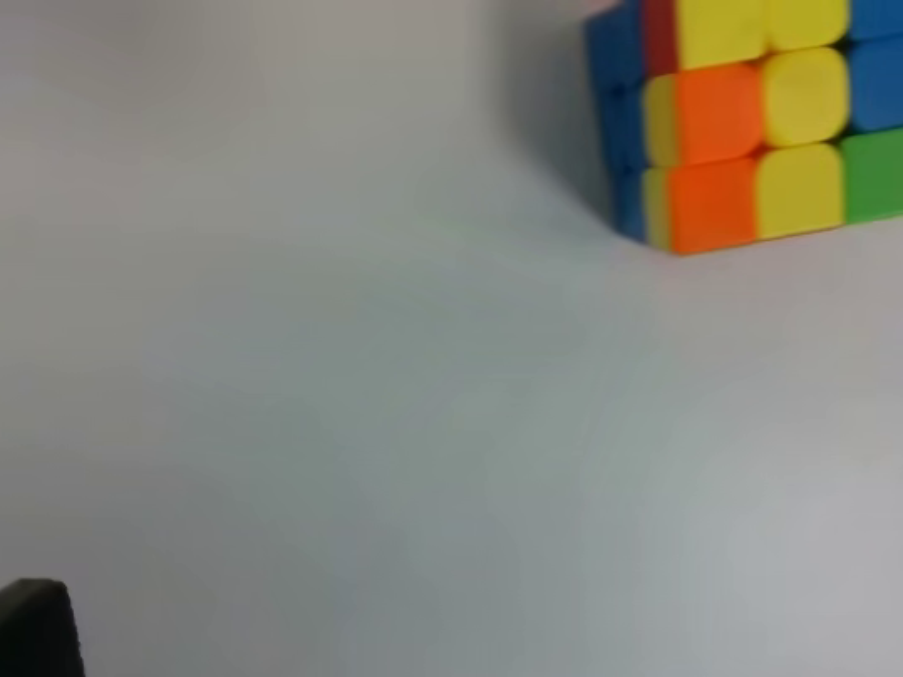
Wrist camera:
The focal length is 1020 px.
The axial distance from the jaws to the puzzle cube @ (778, 113) is 12.3 cm.
The side offset from the fingertips to the puzzle cube @ (778, 113) works out to 6.3 cm to the right.
